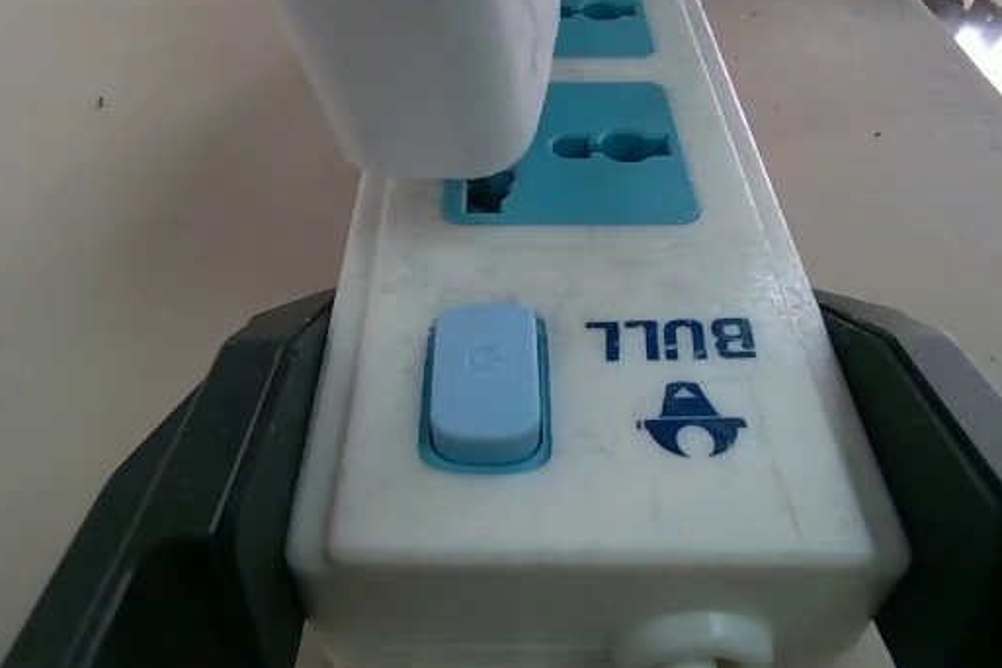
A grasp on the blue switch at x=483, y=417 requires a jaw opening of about 1.2 centimeters.
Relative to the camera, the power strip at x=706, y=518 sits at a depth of 7.0 centimeters.
